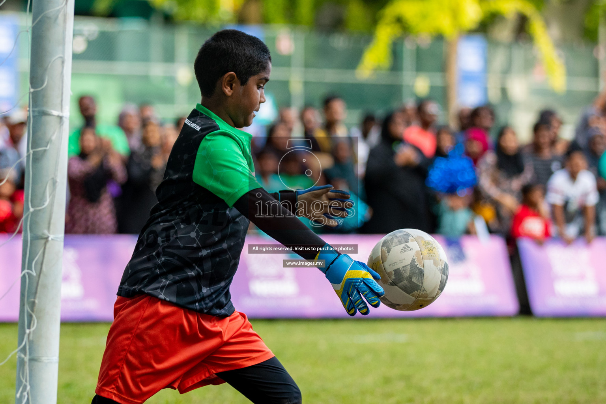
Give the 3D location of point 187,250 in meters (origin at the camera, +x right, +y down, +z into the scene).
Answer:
(-0.45, 0.19, 5.45)

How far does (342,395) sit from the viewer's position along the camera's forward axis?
10195mm

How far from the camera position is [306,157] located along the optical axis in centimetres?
1616

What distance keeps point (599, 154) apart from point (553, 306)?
3.81m

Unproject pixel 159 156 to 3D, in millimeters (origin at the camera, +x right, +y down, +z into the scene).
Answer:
(-1828, -579, 17797)

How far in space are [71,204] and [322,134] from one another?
359cm

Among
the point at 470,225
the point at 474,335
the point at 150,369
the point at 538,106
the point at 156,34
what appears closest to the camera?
the point at 150,369

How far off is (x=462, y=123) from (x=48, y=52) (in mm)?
16849

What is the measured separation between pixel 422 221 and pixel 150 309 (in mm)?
13387

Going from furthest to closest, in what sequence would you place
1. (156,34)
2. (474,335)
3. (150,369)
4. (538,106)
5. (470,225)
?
(538,106)
(156,34)
(470,225)
(474,335)
(150,369)

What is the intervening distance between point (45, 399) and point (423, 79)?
36.2m

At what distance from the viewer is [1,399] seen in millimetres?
9672

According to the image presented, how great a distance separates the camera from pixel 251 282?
1733 cm

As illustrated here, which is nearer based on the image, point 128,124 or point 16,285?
point 16,285

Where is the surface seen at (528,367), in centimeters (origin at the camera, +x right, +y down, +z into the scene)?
(195, 143, 1212)

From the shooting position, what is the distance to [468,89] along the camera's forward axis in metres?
42.7

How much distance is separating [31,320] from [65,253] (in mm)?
11373

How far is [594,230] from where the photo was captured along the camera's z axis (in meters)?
20.8

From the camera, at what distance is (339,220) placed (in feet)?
21.5

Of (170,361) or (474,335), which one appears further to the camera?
(474,335)

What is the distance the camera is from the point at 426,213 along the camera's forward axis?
1897cm

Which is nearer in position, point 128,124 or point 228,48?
point 228,48

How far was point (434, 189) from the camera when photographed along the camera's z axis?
18734mm
